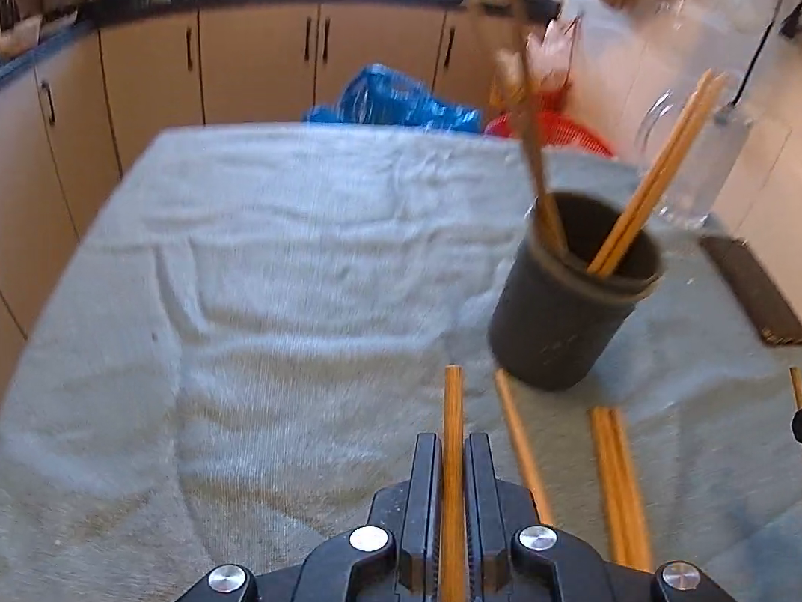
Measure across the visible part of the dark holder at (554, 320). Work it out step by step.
Physical size ≈ 12.3 cm
Edges: (529, 385), (611, 206)
Size in pixels = √((611 - 529)² + (385 - 206)²) = 197 px
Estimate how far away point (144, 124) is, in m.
1.147
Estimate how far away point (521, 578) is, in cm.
7.3
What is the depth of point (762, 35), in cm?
48.3
